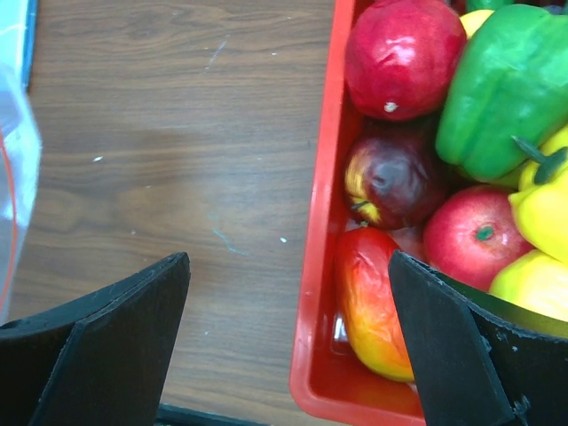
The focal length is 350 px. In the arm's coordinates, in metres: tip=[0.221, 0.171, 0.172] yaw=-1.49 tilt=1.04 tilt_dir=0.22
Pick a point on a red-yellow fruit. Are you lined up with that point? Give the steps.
Red-yellow fruit: at (373, 302)
Spot straight below the gripper: (317, 263)
Error right in the picture: about 0.034 m
Error up in the picture: about -0.026 m
Picture right, in the arm's axes = (cos(yaw), sin(yaw)) = (cos(-1.49), sin(-1.49)) = (0.081, -0.997)
Picture up, in the arm's axes = (-sin(yaw), cos(yaw)) = (0.997, 0.081)
Move = error right * picture right + error up * picture up = 0.034 * (0.081, -0.997) + (-0.026) * (0.997, 0.081) = (-0.023, -0.036) m
Goal = tip + move = (0.221, 0.171) + (-0.023, -0.036) = (0.198, 0.135) m
Distance to move = sqrt((-0.023)^2 + (-0.036)^2) = 0.043 m
Lined up (within 0.02 m)? 0.043 >= 0.02, so no
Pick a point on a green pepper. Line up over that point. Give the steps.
Green pepper: at (505, 89)
Spot straight below the gripper: (317, 263)
Error right in the picture: about 0.102 m
Error up in the picture: about 0.084 m
Picture right, in the arm's axes = (cos(yaw), sin(yaw)) = (cos(-1.49), sin(-1.49)) = (0.081, -0.997)
Picture up, in the arm's axes = (-sin(yaw), cos(yaw)) = (0.997, 0.081)
Move = error right * picture right + error up * picture up = 0.102 * (0.081, -0.997) + 0.084 * (0.997, 0.081) = (0.092, -0.095) m
Goal = tip + move = (0.221, 0.171) + (0.092, -0.095) = (0.313, 0.076) m
Distance to move = sqrt(0.092^2 + (-0.095)^2) = 0.132 m
Lined up before moving (within 0.02 m)? 0.132 >= 0.02, so no
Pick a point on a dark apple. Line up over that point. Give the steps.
Dark apple: at (395, 177)
Spot straight below the gripper: (317, 263)
Error right in the picture: about 0.051 m
Error up in the picture: about 0.054 m
Picture right, in the arm's axes = (cos(yaw), sin(yaw)) = (cos(-1.49), sin(-1.49)) = (0.081, -0.997)
Picture up, in the arm's axes = (-sin(yaw), cos(yaw)) = (0.997, 0.081)
Move = error right * picture right + error up * picture up = 0.051 * (0.081, -0.997) + 0.054 * (0.997, 0.081) = (0.058, -0.046) m
Goal = tip + move = (0.221, 0.171) + (0.058, -0.046) = (0.279, 0.125) m
Distance to move = sqrt(0.058^2 + (-0.046)^2) = 0.074 m
Lined up before moving (within 0.02 m)? 0.074 >= 0.02, so no
